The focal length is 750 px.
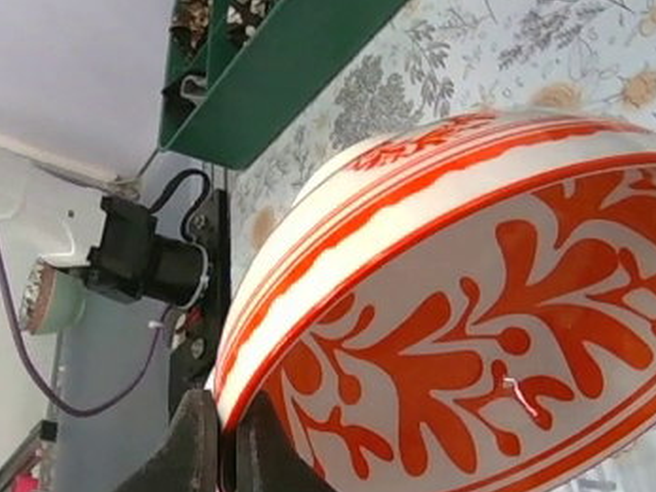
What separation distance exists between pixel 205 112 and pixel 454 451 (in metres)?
0.508

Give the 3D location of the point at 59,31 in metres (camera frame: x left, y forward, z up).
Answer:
(0.308, 0.842, 0.247)

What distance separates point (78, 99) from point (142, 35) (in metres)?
0.132

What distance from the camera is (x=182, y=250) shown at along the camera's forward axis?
0.697 meters

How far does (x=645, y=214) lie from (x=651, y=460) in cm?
18.5

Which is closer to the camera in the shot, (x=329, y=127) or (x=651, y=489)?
(x=651, y=489)

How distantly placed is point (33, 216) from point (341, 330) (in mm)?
466

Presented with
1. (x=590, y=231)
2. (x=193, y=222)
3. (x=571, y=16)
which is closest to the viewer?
(x=590, y=231)

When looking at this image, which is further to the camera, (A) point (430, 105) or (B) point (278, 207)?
(B) point (278, 207)

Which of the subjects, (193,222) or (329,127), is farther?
(193,222)

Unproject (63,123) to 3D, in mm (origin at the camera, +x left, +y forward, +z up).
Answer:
(347, 954, 160)

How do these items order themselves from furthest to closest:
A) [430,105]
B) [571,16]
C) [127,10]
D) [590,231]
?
1. [127,10]
2. [430,105]
3. [571,16]
4. [590,231]

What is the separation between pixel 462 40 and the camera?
50.6 centimetres

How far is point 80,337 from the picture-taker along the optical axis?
1.059 m

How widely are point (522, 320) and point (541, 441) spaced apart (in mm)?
30

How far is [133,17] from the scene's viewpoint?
0.840 meters

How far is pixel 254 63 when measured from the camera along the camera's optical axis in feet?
1.975

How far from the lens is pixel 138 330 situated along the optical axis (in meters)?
0.854

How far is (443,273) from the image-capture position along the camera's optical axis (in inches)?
6.72

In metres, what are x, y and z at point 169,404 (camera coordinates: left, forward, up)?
(0.157, 0.713, -0.156)

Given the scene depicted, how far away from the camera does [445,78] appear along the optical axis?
50.8 centimetres

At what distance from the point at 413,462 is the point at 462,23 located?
0.391m

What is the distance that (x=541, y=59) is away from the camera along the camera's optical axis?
0.438 metres
